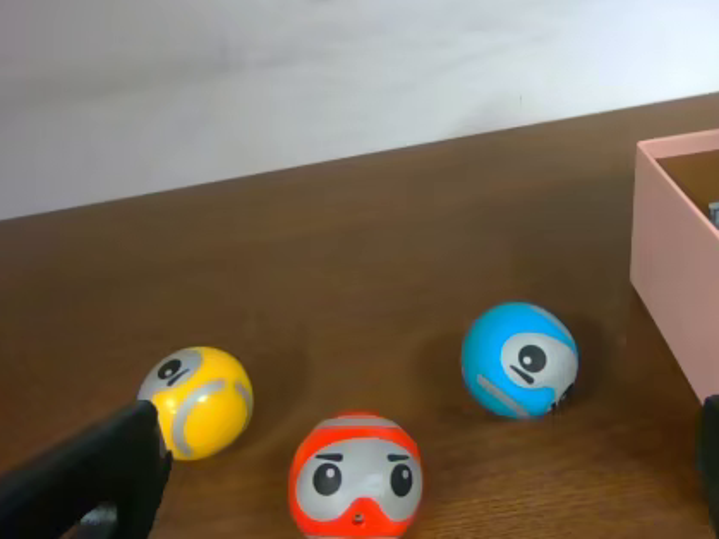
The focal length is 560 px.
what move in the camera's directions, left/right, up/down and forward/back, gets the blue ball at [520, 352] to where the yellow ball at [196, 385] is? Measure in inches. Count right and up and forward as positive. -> -6.3, -0.8, +0.5
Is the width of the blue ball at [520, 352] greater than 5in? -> No.
